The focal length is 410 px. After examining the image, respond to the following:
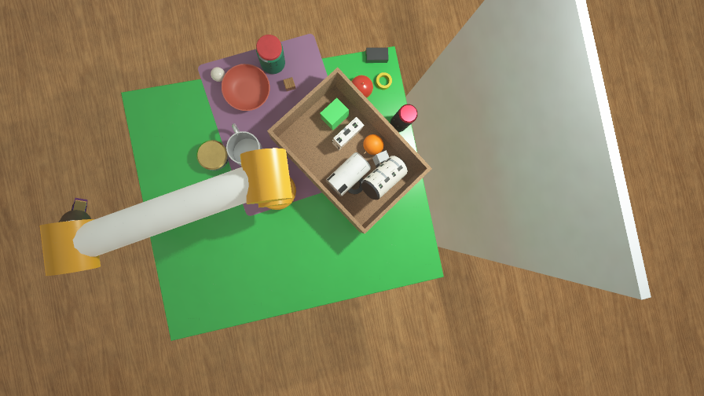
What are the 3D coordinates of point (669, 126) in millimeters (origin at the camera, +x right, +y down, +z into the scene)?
(1807, -404, 2334)

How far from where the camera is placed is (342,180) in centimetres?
114.2

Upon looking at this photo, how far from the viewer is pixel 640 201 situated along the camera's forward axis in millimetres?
2299

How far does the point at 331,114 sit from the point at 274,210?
1.065 ft

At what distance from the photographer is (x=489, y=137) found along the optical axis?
122.5 cm

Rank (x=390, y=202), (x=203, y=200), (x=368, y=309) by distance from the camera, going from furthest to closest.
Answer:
(x=368, y=309)
(x=390, y=202)
(x=203, y=200)

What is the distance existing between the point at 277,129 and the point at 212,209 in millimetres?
438

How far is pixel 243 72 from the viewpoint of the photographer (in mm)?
1198

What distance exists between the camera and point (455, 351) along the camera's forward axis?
85.05 inches

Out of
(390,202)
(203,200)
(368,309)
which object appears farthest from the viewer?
(368,309)

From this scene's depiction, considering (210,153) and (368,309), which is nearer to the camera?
(210,153)

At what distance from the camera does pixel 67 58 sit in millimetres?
2019

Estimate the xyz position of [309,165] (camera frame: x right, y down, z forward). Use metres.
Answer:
(-0.127, -0.097, 1.219)

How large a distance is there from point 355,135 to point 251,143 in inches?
12.10

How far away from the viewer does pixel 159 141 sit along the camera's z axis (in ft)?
3.878

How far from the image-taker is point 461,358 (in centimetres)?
216.2

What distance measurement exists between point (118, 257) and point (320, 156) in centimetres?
137.5

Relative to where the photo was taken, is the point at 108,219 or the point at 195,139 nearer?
the point at 108,219

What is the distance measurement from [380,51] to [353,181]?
0.407 metres

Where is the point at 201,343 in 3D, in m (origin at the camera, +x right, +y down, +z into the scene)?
(-0.745, 0.722, 2.033)

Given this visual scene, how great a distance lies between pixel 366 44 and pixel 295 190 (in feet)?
4.238

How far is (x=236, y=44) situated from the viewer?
210.5 cm

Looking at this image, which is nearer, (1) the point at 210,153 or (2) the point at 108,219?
(2) the point at 108,219
